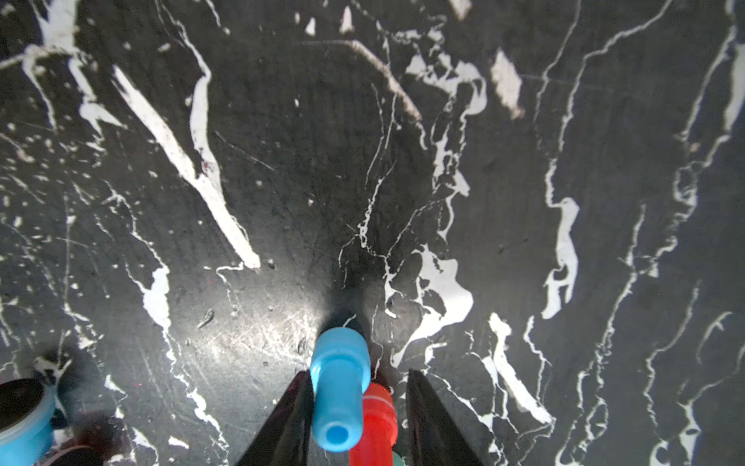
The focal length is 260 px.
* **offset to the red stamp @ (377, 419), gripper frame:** right 0.6 cm, down 3.0 cm, forward 0.6 cm
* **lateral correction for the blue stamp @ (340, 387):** left 0.8 cm
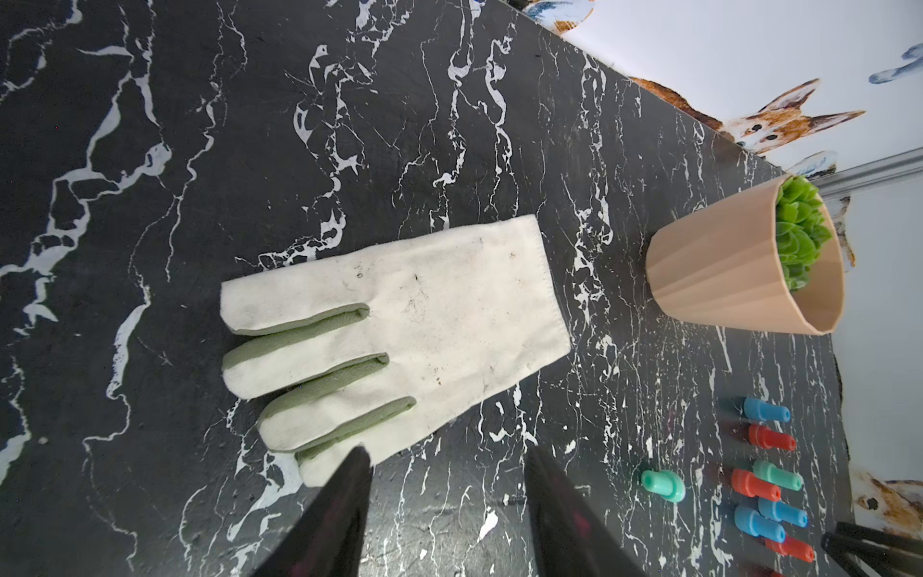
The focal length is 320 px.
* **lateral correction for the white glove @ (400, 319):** left 3.7 cm
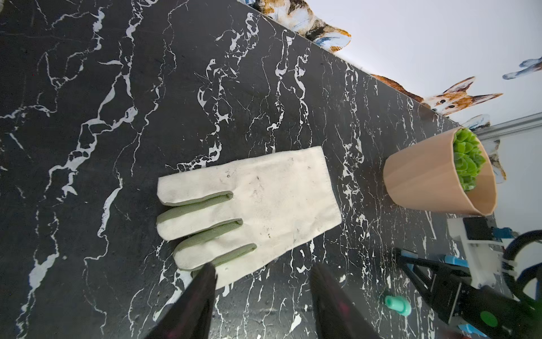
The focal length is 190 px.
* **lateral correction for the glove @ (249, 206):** left 2.0 cm
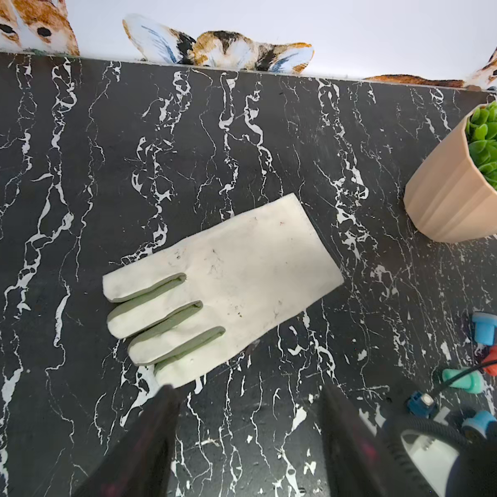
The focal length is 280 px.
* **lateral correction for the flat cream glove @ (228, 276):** left 2.7 cm
